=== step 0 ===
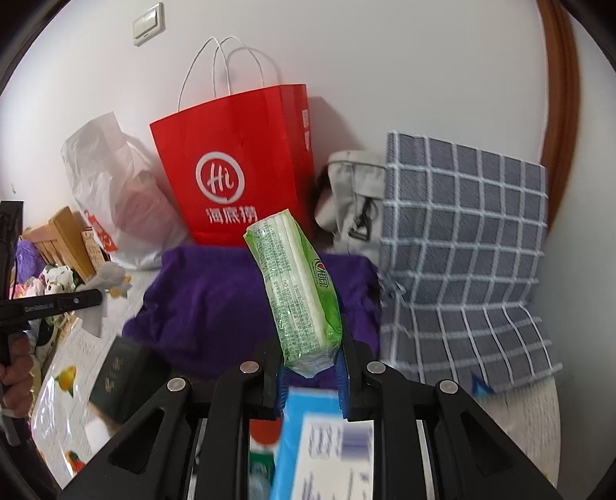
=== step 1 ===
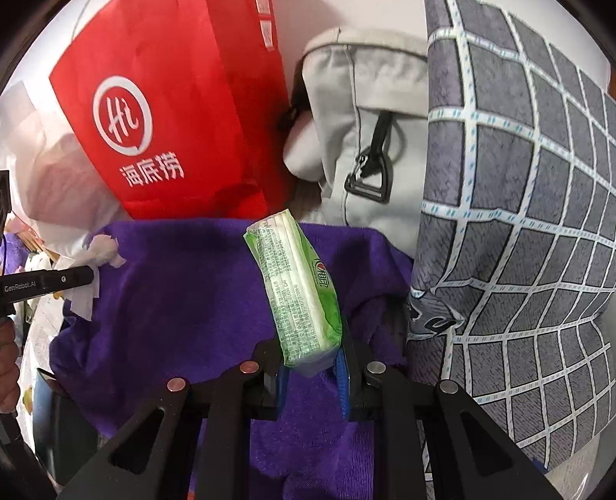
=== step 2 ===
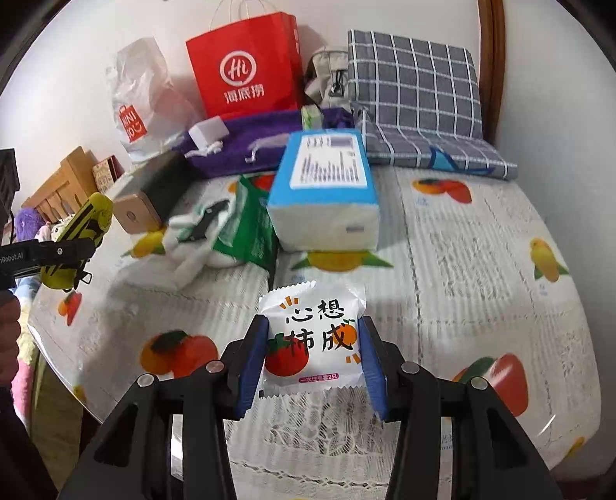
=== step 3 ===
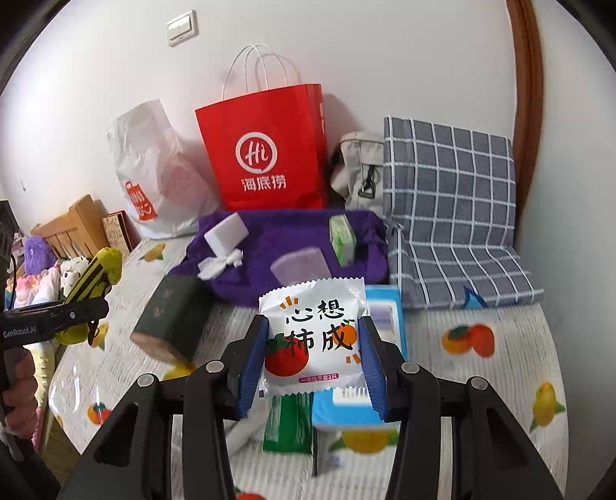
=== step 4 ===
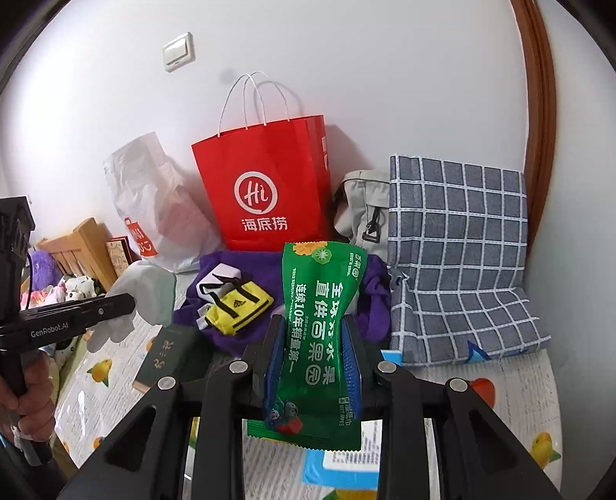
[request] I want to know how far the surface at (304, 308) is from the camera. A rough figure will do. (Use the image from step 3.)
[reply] Close to 12 centimeters.
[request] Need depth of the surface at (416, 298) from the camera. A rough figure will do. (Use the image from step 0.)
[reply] Roughly 28 centimeters from the viewpoint.
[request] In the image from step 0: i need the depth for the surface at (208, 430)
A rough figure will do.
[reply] Looks like 4 centimeters.
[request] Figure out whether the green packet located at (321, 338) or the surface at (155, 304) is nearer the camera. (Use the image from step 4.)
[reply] Pretty sure it's the green packet located at (321, 338).
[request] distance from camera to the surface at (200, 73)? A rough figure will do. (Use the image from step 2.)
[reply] 40 centimeters or so.
